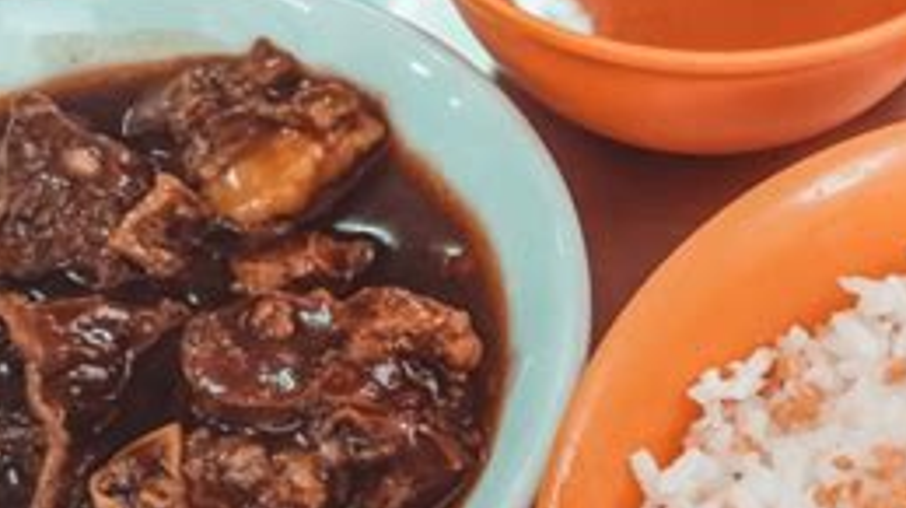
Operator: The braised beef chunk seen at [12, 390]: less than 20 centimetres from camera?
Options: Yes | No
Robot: No
